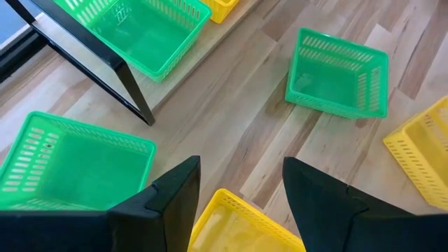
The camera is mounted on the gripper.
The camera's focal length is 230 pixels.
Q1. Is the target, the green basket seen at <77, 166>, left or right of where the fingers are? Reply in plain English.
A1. Left!

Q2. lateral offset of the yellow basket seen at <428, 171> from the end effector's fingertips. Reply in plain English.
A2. Maybe 28.5 cm right.

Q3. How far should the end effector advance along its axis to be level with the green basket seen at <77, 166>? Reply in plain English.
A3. 17.1 cm in the pointing direction.

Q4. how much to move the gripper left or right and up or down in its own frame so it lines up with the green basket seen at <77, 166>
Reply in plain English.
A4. It's 21.2 cm left and 9.8 cm down in the gripper's frame.

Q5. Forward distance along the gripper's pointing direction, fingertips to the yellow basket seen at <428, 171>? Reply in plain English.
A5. Close to 19.0 cm.

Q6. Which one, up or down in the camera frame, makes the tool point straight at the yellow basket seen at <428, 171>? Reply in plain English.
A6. Down.

